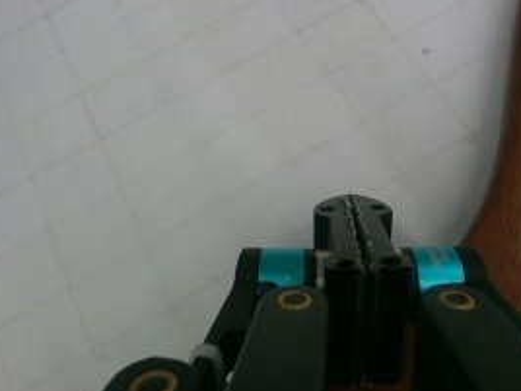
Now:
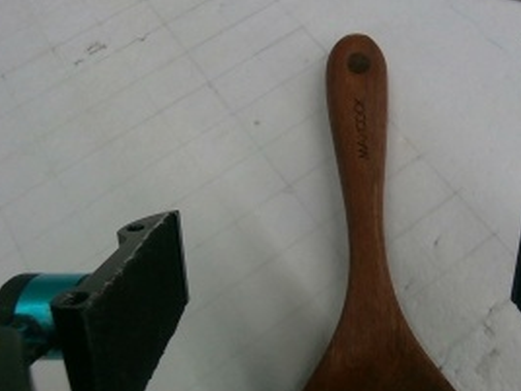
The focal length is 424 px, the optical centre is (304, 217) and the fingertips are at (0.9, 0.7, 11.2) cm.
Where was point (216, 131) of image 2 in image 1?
[373, 58]
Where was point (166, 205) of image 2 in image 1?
[308, 147]
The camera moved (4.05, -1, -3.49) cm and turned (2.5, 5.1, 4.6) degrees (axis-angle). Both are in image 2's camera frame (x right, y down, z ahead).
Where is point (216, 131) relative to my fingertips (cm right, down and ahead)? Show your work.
Same point in image 1: (373, 58)
Lens distortion: small
Corrected for the turn = (373, 58) rotated by (-2.5, -5.1, -4.6) degrees = (322, 77)
Shift in x = 322 - 216 = 106 px
Pixels from centre = 322 - 304 = 18 px
Depth = (focal length * move right - pixels from centre * move ahead) / shift = (424 * 4.05 - 18 * (-3.49)) / 106 = (1717.2 - (-62.82)) / 106 = 1780.02 / 106 = 16.8 cm
Right of the camera = (x - centre x) * depth / focal length = (216 - 304) * 16.8 / 424 = -3.5 cm
Down from the camera = (y - centre y) * depth / focal length = (131 - 217) * 16.8 / 424 = -3.4 cm
From the fingertips = (right, down, depth) - fingertips = (-3.5, -3.4, 16.8) - (0.9, 0.7, 11.2) = (-4.4, -4.1, 5.6) cm
Between the fingers? no
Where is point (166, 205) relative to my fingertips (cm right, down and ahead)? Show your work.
Same point in image 1: (308, 147)
Lens distortion: small
Corrected for the turn = (308, 147) rotated by (-2.5, -5.1, -4.6) degrees = (265, 167)
Shift in x = 265 - 166 = 99 px
Pixels from centre = 265 - 304 = -39 px
Depth = (focal length * move right - pixels from centre * move ahead) / shift = (424 * 4.05 - (-39) * (-3.49)) / 99 = (1717.2 - 136.11) / 99 = 1581.09 / 99 = 16.0 cm
Right of the camera = (x - centre x) * depth / focal length = (166 - 304) * 16.0 / 424 = -5.2 cm
Down from the camera = (y - centre y) * depth / focal length = (205 - 217) * 16.0 / 424 = -0.5 cm
From the fingertips = (right, down, depth) - fingertips = (-5.2, -0.5, 16.0) - (0.9, 0.7, 11.2) = (-6.1, -1.2, 4.8) cm
Between the fingers? no
